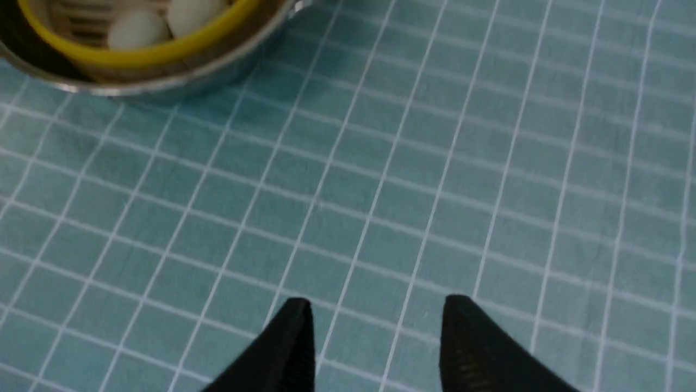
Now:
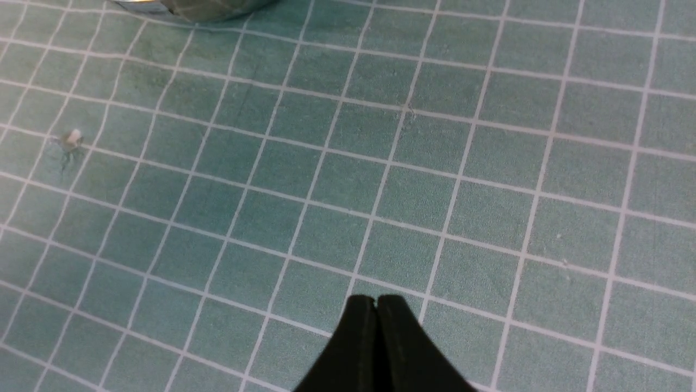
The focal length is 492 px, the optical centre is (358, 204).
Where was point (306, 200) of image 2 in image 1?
[221, 270]
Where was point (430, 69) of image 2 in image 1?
[336, 171]
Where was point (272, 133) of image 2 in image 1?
[193, 207]
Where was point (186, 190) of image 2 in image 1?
[106, 251]
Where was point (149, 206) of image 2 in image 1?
[67, 264]
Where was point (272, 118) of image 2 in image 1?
[194, 194]
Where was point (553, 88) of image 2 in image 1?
[427, 199]
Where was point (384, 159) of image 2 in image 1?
[291, 241]
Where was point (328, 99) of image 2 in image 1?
[248, 184]
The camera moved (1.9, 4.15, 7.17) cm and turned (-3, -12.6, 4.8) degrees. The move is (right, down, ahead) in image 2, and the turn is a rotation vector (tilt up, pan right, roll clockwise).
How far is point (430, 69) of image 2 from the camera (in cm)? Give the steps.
Same point in image 1: (336, 171)
Lens distortion: small
Corrected for the turn = (336, 171) rotated by (3, 12.6, -4.8) degrees = (441, 142)
Parallax in y = 142 − 69 = 73 px
Pixels from centre = 142 − 204 = -62 px
Depth = (focal length × move down − pixels from centre × move ahead) ÷ parallax = (492 × 4.15 − (-62) × 7.17) ÷ 73 = (2041.8 − (-444.54)) ÷ 73 = 2486.34 ÷ 73 = 34.1 cm
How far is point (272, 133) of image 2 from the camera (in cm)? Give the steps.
Same point in image 1: (193, 207)
Lens distortion: small
Corrected for the turn = (193, 207) rotated by (3, 12.6, -4.8) degrees = (306, 190)
Parallax in y = 190 − 133 = 57 px
Pixels from centre = 190 − 204 = -14 px
Depth = (focal length × move down − pixels from centre × move ahead) ÷ parallax = (492 × 4.15 − (-14) × 7.17) ÷ 57 = (2041.8 − (-100.38)) ÷ 57 = 2142.18 ÷ 57 = 37.6 cm
